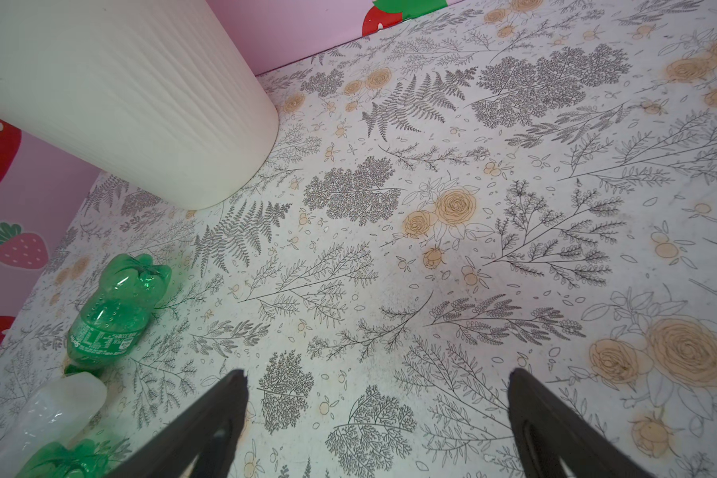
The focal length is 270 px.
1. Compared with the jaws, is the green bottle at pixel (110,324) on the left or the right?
left
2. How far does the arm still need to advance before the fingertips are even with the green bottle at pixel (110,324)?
0.161 meters
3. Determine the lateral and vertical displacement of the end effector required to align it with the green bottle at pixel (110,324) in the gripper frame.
left 0.290 meters, then down 0.128 meters
